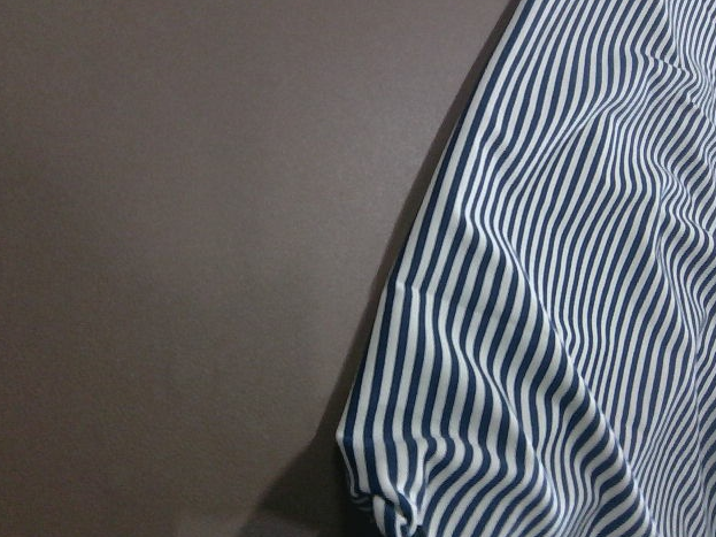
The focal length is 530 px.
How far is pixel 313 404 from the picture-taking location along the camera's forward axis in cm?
16.8

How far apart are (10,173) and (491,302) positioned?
0.493ft

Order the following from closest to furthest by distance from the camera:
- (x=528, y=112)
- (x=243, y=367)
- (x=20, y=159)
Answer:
(x=20, y=159)
(x=243, y=367)
(x=528, y=112)

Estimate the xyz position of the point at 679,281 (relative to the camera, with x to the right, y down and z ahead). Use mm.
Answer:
(158, 6, 263)

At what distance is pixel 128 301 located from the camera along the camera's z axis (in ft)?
0.469

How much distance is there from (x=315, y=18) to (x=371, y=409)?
132mm

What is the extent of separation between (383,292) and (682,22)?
251 millimetres

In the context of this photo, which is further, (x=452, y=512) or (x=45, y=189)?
(x=452, y=512)

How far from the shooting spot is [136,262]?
0.145 meters

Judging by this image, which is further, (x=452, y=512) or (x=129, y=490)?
(x=452, y=512)

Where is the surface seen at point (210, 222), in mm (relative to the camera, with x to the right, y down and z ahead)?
(-43, -13, 156)

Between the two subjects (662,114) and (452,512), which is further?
(662,114)

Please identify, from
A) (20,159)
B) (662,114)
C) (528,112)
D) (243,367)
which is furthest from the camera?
(662,114)

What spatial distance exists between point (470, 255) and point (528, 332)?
35mm

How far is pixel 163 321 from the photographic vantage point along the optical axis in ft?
0.483

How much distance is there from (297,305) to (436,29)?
0.402 ft

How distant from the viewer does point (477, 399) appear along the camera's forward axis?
0.180m

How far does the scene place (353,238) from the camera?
18.1 centimetres

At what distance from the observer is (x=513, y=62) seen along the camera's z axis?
223 millimetres

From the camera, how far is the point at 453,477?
0.176 meters

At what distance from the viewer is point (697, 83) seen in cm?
29.4

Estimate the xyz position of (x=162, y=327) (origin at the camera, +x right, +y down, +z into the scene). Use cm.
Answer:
(-5.4, 1.6, 14.7)

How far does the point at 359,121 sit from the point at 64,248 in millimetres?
101
